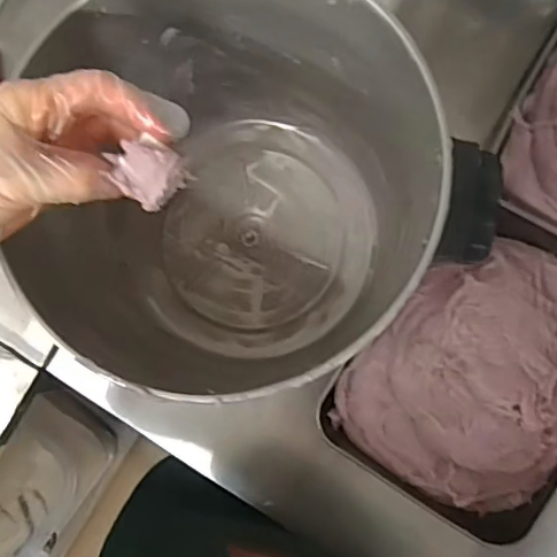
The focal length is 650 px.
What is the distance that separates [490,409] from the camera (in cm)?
52.5

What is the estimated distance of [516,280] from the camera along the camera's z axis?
53.7 cm

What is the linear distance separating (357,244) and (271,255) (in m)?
0.079

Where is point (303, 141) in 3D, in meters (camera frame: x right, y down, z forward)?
(0.022, -0.126, 0.605)

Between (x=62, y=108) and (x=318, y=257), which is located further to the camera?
(x=318, y=257)

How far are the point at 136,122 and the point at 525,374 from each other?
36.7cm

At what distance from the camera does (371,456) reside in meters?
0.565

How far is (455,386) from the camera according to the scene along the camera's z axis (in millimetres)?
532

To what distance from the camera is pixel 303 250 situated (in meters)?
0.605

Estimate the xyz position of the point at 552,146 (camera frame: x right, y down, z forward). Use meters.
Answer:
(0.229, -0.111, 0.569)

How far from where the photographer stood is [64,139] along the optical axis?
34.9cm

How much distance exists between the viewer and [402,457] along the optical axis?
548 mm

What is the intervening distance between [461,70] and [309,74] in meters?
0.283

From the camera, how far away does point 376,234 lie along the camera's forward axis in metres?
0.591

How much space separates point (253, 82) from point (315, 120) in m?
0.064

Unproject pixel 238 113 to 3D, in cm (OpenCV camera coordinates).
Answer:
(-3.8, -14.9, 58.5)

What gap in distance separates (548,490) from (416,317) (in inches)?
6.85

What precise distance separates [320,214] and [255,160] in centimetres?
8.0

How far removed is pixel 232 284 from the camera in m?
0.603
